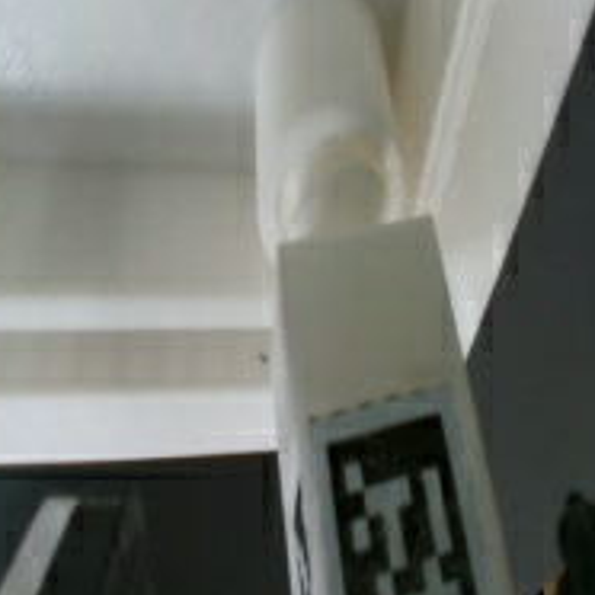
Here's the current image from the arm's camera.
Which sits in front relative to the camera, the point at column 500, row 580 or the point at column 347, row 87? Tell me briefly. Closer: the point at column 500, row 580
Quick one: depth of the point at column 401, row 206, in metres? Tell me briefly. It's about 0.11 meters away.
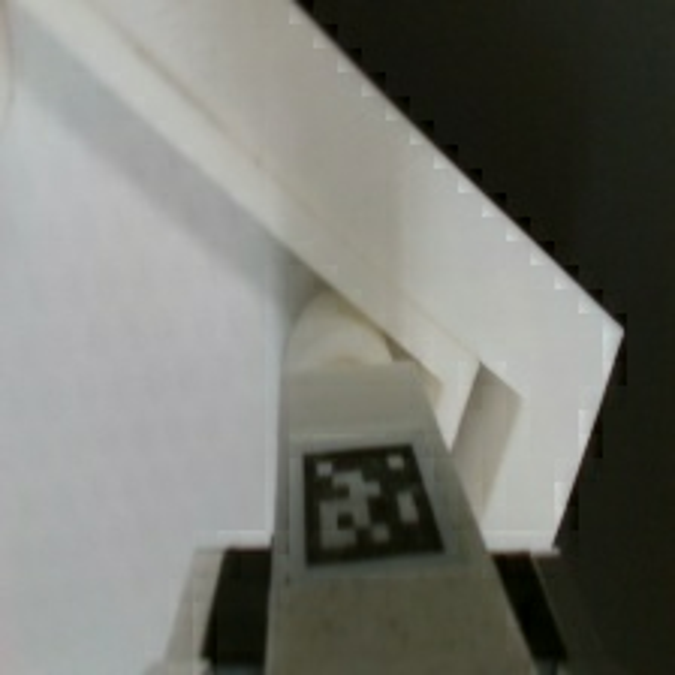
Which sits in front relative to the camera, the point at column 438, row 245 or the point at column 293, row 299? Tell me briefly. Closer: the point at column 438, row 245
Quick one: depth of the point at column 426, row 239, in metres? Tell me briefly. It's about 0.12 meters away.
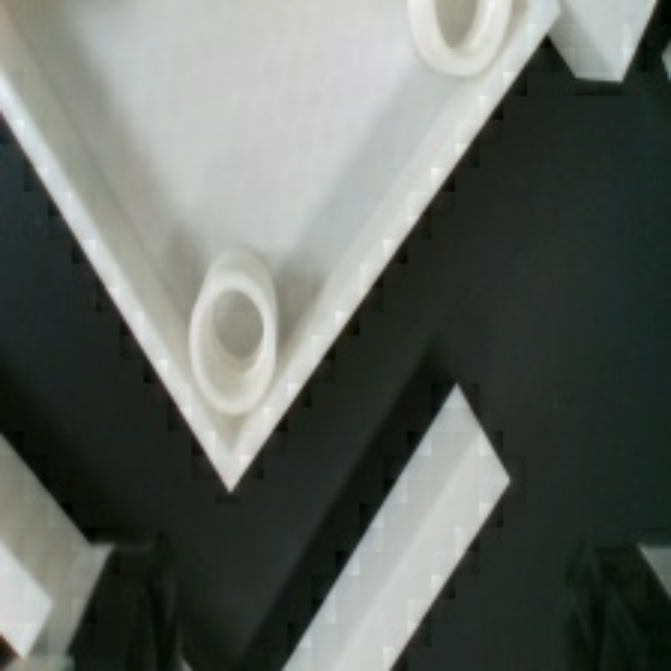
Which sits in front relative to the camera, the point at column 495, row 55 or the point at column 531, row 145? Tell me briefly. Closer: the point at column 495, row 55
Quick one: depth of the point at column 175, row 319, in metres? Tell me briefly. It's about 0.20 meters away.
